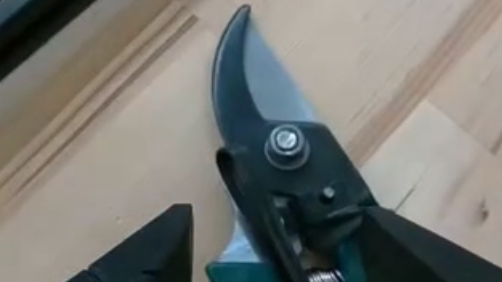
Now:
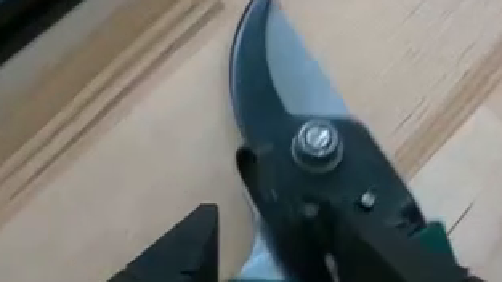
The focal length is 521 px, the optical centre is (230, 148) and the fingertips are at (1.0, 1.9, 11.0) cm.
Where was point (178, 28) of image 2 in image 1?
[161, 36]
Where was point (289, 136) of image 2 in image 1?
[262, 139]
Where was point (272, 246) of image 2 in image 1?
[248, 233]
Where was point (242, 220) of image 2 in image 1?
[222, 210]
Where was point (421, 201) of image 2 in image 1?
[372, 188]
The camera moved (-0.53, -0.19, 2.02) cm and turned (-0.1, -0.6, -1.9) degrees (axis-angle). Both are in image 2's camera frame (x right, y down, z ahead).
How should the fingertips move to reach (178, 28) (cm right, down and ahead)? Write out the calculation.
Match in image 1: (161, 36)
Lens distortion: small, but there's too little parallax to triangulate reliably
Estimated depth ≈ 14.0 cm
Right of the camera = (x - centre x) × depth / focal length = (178 - 230) × 14.0 / 521 = -1.4 cm
Down from the camera = (y - centre y) × depth / focal length = (28 - 148) × 14.0 / 521 = -3.2 cm
From the fingertips = (right, down, depth) - fingertips = (-1.4, -3.2, 14.0) - (1.0, 1.9, 11.0) = (-2.4, -5.1, 3.0) cm
If I closed now, would that point be between the fingertips? no
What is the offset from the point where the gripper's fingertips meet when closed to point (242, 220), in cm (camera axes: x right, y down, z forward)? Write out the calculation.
Match in image 1: (222, 210)
Lens distortion: small, but there's too little parallax to triangulate reliably
Estimated depth ≈ 12.5 cm
Right of the camera = (x - centre x) × depth / focal length = (242 - 230) × 12.5 / 521 = 0.3 cm
Down from the camera = (y - centre y) × depth / focal length = (220 - 148) × 12.5 / 521 = 1.7 cm
From the fingertips = (right, down, depth) - fingertips = (0.3, 1.7, 12.5) - (1.0, 1.9, 11.0) = (-0.7, -0.2, 1.5) cm
If I closed now, would that point be between the fingertips? no
